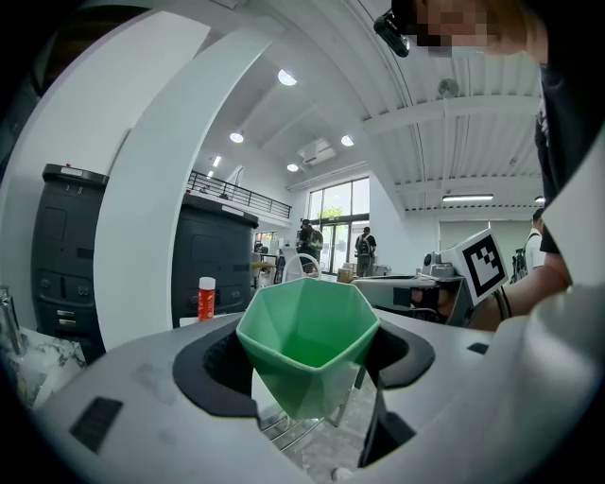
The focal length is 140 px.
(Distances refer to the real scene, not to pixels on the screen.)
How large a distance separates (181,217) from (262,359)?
70.6 cm

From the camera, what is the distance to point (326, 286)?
0.110 meters

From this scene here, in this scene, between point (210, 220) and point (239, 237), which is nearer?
point (210, 220)

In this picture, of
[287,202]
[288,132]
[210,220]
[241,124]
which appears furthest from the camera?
[287,202]

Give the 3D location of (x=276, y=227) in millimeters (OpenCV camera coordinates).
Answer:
(-1401, -718, 7031)

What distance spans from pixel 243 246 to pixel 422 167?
3.035m

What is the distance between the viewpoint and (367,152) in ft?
5.902

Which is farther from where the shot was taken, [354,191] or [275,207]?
[275,207]

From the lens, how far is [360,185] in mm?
5534

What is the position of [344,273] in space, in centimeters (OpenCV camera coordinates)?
(127.7, 102.4, 440.4)

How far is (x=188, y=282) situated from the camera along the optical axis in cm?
53.0

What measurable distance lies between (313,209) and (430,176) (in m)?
5.226

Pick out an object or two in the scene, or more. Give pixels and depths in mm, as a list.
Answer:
- green faceted cup (306, 331): 114 mm

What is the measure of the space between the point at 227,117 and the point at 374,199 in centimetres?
592.4

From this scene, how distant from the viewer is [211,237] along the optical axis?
62.9cm

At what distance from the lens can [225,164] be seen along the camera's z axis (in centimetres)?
497.2

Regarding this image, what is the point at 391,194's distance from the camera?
2.865 meters

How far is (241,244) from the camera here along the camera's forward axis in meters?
0.793
